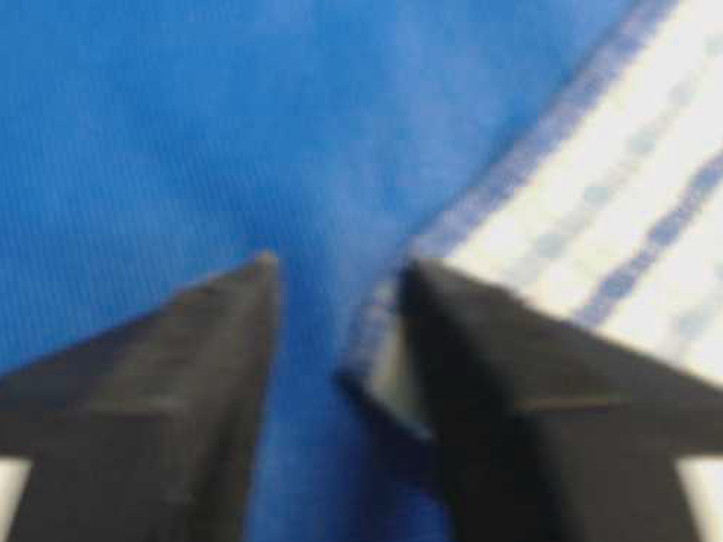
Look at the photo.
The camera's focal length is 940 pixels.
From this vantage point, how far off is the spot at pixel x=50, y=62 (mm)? 163 millimetres
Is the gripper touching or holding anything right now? Its right finger appears to be at the corner of the striped cloth-like item, but nothing is clearly gripped between the two fingers.
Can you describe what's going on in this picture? Two dark gripper fingers reach in from the bottom of a blurry close-up. Below them is a blue surface that looks like fabric, and on the right lies a pale striped item that looks like cloth. The right finger overlaps a corner of the striped item.
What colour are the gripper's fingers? They are dark, close to black.
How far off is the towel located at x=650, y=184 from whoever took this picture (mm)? 164 millimetres
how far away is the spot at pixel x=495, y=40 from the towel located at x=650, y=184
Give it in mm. 38 millimetres
